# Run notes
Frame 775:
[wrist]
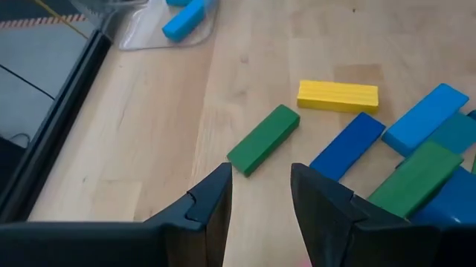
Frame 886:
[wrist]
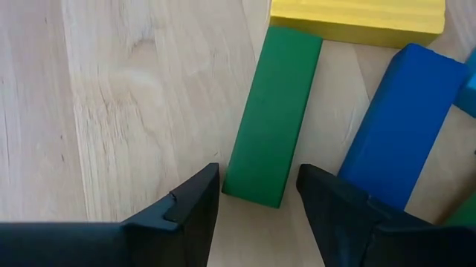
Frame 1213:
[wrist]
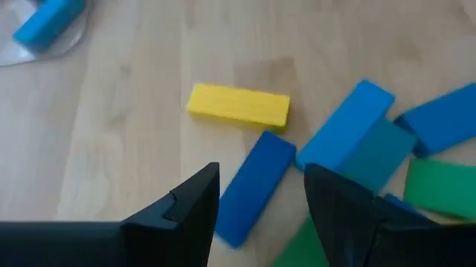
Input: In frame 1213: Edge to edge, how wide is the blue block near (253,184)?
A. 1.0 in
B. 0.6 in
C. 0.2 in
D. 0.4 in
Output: A
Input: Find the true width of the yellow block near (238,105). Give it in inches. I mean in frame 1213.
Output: 1.1 in.
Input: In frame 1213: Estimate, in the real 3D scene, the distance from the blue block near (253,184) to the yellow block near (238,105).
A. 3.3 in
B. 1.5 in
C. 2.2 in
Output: C
